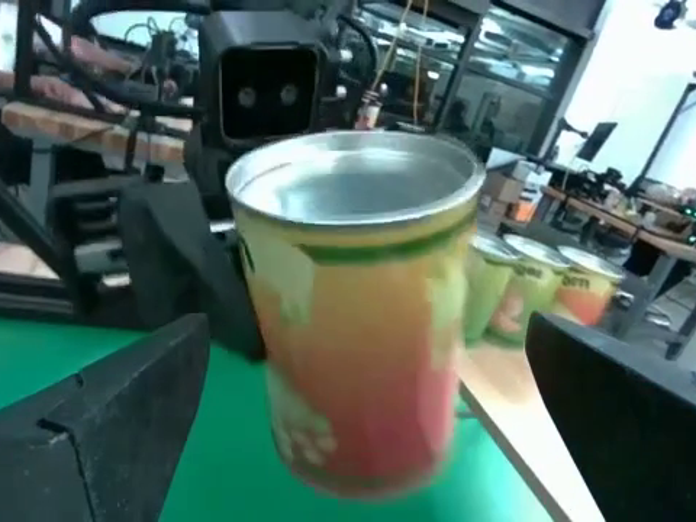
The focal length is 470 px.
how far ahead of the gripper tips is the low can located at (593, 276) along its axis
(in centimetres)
Roughly 32.5 cm
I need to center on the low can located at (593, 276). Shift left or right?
Right
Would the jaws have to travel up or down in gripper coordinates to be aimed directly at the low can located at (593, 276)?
Down
